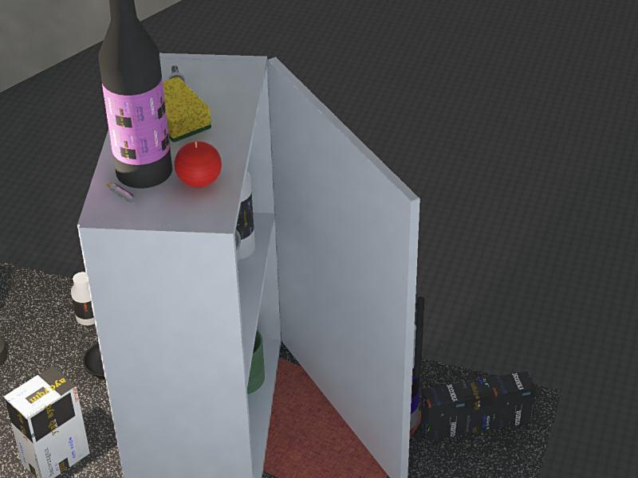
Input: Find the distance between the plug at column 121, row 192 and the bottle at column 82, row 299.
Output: The distance is about 0.69 m.
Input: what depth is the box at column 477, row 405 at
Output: Roughly 2.18 m.
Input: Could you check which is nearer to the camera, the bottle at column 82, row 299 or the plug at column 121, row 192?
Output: That's the plug.
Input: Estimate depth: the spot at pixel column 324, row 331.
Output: The depth is 2.18 m.
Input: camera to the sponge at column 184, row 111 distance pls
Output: 1.83 m or so.
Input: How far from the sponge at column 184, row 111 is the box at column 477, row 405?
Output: ~0.72 m
